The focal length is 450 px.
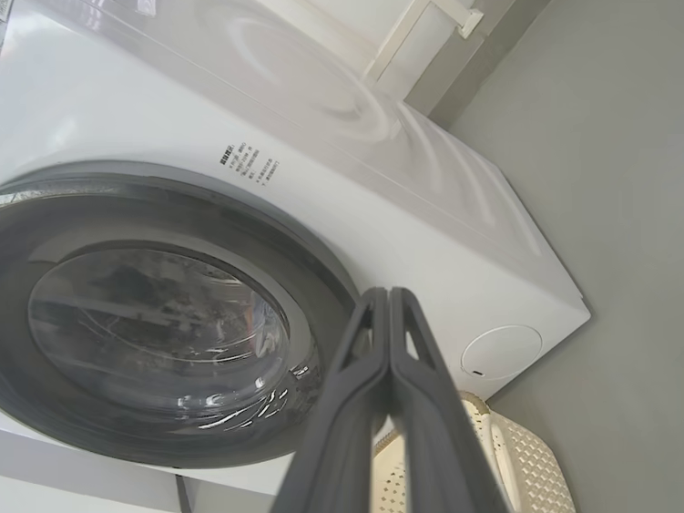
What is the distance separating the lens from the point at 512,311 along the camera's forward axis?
519 mm

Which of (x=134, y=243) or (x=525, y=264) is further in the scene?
(x=525, y=264)

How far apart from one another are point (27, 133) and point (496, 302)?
482 mm

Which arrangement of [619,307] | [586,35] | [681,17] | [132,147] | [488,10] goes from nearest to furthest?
[132,147] < [619,307] < [681,17] < [586,35] < [488,10]

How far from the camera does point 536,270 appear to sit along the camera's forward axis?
552 millimetres

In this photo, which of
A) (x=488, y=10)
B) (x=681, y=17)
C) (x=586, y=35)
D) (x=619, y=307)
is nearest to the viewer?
(x=619, y=307)

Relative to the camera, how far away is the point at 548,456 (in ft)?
1.654

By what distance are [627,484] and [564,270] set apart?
0.287 metres

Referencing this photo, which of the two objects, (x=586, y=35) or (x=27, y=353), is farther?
(x=586, y=35)

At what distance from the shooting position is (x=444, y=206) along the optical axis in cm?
52.3

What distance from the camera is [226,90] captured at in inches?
15.99

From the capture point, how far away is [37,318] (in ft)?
1.673

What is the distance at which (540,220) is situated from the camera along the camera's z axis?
0.716 m

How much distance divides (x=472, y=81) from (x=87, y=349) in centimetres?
100.0

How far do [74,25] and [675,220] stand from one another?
0.638 m

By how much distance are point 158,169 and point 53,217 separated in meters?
0.095

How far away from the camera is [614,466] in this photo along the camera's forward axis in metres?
0.448

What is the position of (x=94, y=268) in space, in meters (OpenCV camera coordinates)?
(-0.255, 0.012, 0.476)

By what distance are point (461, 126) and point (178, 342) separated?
0.861 m

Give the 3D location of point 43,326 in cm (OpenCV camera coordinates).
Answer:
(-33.6, 7.9, 52.0)

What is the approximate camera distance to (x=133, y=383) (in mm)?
601

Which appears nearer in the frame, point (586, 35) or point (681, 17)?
point (681, 17)

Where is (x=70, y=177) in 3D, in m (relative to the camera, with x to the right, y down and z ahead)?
(-0.225, -0.066, 0.385)
